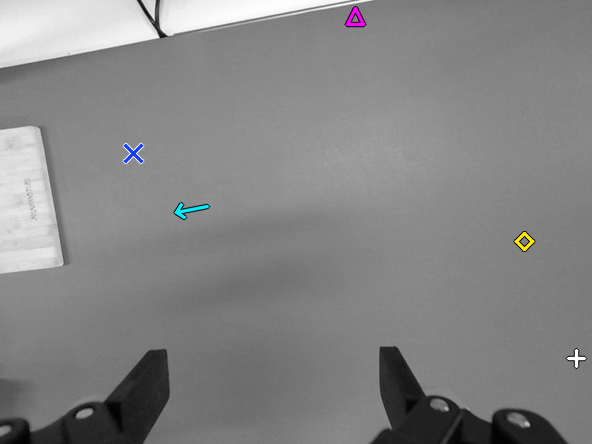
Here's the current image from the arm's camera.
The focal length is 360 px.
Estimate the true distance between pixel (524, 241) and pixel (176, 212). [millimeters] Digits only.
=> 573
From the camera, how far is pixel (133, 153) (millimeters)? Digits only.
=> 594
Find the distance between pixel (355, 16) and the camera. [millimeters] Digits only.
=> 553
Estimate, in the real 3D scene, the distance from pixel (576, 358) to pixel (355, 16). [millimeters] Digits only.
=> 663
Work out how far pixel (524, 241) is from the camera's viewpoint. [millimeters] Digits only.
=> 574
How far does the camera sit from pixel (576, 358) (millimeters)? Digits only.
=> 588
